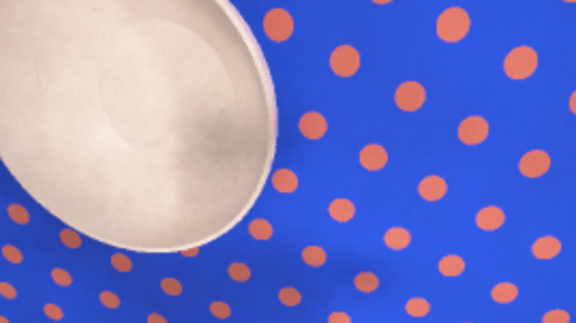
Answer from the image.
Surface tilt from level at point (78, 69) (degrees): 36
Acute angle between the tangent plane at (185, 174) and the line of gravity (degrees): 56
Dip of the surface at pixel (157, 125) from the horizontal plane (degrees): 0
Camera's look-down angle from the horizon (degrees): 67
